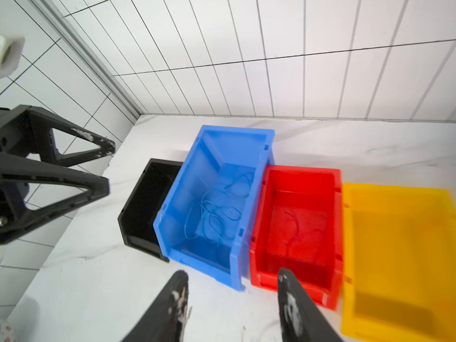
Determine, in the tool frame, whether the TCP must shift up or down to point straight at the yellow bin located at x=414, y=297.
You'd move down.

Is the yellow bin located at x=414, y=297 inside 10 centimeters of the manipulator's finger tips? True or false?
False

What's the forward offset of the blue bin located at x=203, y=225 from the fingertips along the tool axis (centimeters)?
Around 25.1 centimeters forward.

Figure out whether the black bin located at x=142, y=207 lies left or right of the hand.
Going by the photo, left.

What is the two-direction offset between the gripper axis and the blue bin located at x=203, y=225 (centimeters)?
Move the gripper 6.4 centimeters left and 18.7 centimeters down.

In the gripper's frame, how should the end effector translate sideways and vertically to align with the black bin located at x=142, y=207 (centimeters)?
It's 20.5 centimeters left and 17.2 centimeters down.

